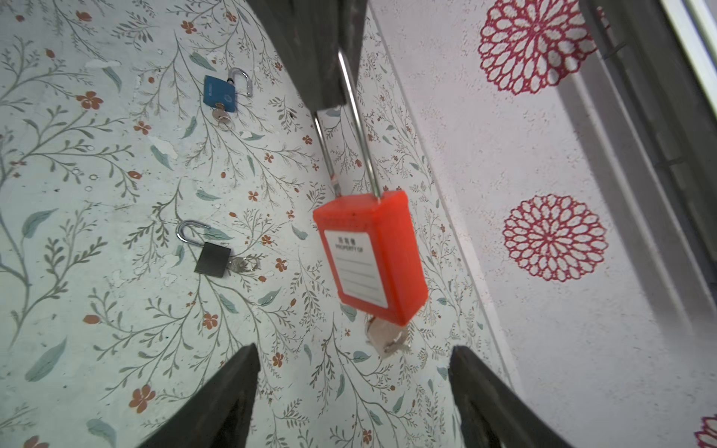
1. Which is nearest the camera out of the silver key at pixel (386, 337) and the blue padlock at pixel (219, 94)?
The blue padlock
2. Which is nearest the camera out of the red padlock at pixel (375, 252) and the black padlock at pixel (212, 259)?
The red padlock
3. Which is nearest the camera out of the point at (205, 329) and the point at (408, 47)?
The point at (205, 329)
4. Which is nearest the camera out of the point at (509, 154) and the point at (122, 384)?
The point at (122, 384)
